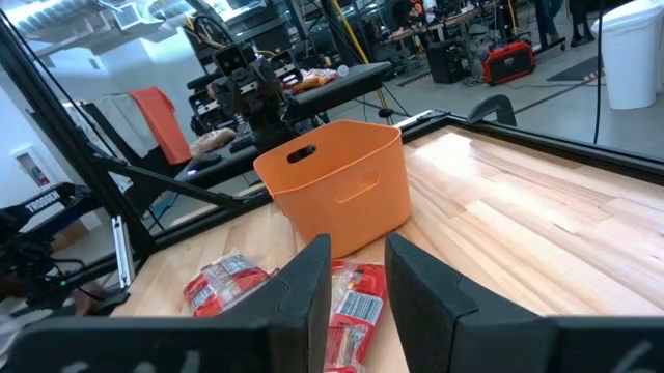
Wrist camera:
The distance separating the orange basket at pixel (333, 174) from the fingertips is 28 cm.
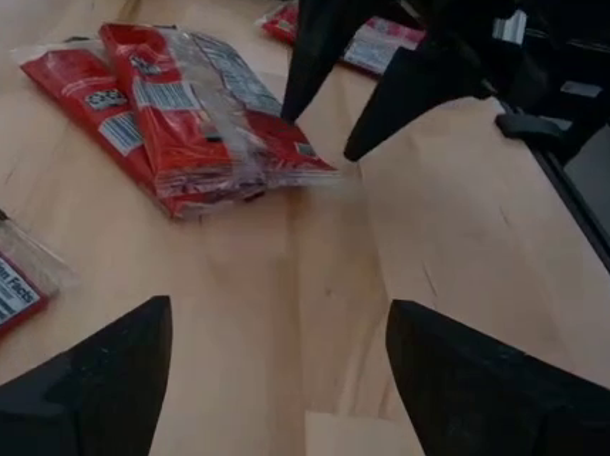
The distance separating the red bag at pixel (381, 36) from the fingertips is 39 cm.
